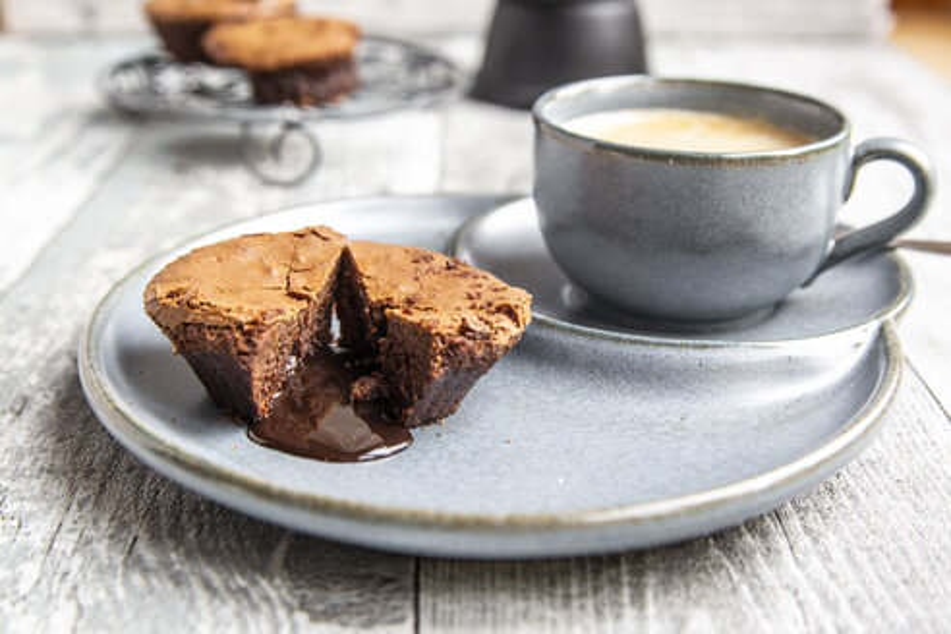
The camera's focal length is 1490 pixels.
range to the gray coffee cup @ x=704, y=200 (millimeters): 423
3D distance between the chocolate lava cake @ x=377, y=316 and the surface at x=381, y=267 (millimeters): 19
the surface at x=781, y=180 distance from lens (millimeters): 421
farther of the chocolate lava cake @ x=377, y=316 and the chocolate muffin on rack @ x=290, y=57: chocolate muffin on rack
